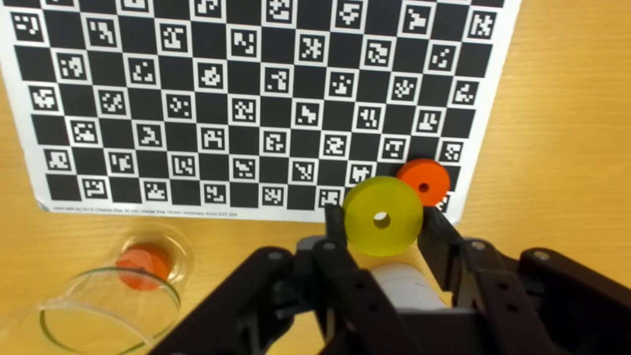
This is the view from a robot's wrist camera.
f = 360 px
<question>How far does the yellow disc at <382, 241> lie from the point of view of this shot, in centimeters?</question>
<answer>17.0 centimeters</answer>
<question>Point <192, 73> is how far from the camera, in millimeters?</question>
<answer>218 millimeters</answer>
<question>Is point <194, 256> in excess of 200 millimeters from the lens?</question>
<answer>yes</answer>
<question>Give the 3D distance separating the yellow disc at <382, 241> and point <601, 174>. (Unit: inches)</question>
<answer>8.4 inches</answer>
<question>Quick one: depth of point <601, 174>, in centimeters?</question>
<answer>27.3 centimeters</answer>
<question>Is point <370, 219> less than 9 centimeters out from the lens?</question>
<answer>no</answer>
